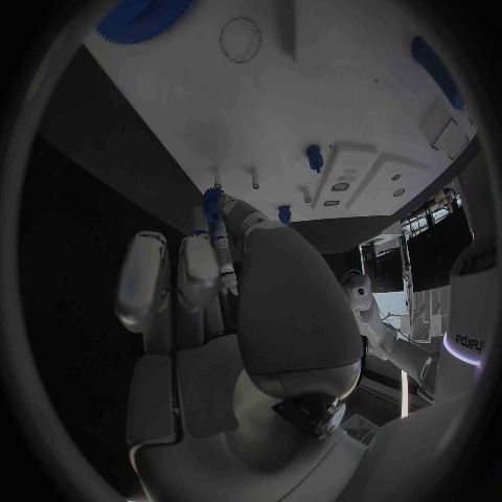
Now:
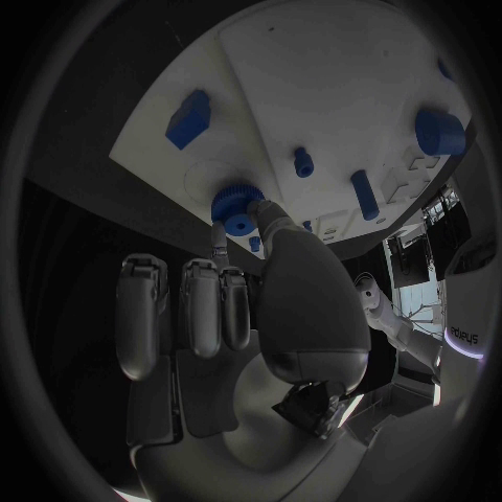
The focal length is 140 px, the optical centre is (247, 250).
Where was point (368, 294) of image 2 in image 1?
[361, 292]
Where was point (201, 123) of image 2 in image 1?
moved
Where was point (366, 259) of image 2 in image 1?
[342, 261]
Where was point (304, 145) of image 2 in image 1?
moved
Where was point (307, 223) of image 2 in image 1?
[317, 149]
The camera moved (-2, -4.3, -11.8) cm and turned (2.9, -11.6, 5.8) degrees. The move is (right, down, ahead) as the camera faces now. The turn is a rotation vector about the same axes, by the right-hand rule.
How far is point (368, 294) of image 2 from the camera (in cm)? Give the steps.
In image 1: (361, 292)
Lens distortion: too large to triangulate
Estimated depth ≈ 34.1 cm
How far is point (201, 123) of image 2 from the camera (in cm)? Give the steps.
In image 1: it moved, so can't triangulate
Estimated depth ≈ 5.5 cm
